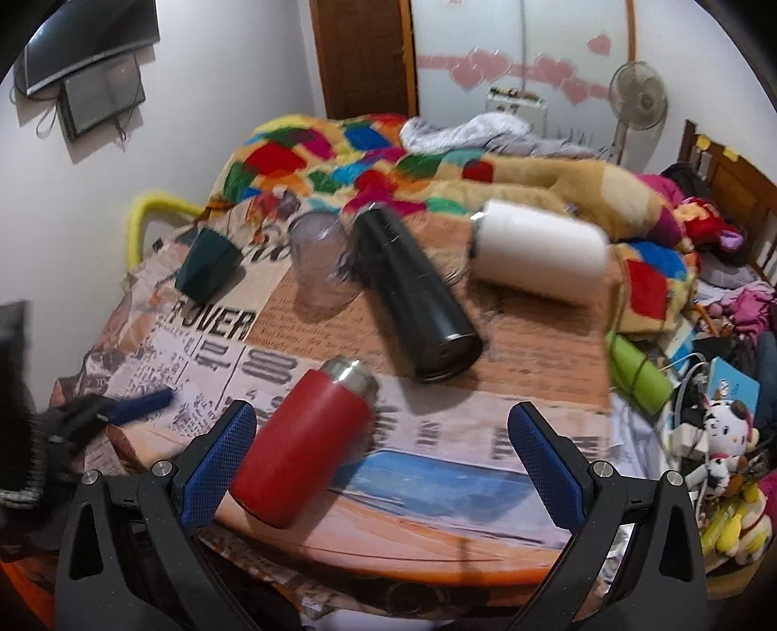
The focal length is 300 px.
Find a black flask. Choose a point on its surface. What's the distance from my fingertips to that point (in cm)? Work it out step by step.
Where the fingertips would meet: at (381, 404), depth ~ 12.9 cm
Black flask: at (413, 291), depth ~ 23.5 cm
Forward = object depth - fingertip depth = 23.5 - 12.9 = 10.6 cm
Right of the fingertips ~ 2.6 cm
Down from the fingertips ~ -6.0 cm
Total distance = sqrt(forward**2 + right**2 + down**2) = sqrt(10.6**2 + 2.6**2 + (-6.0)**2) = 12.5 cm
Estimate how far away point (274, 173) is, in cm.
66.5
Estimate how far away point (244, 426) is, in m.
0.10
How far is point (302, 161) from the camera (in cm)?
72.3
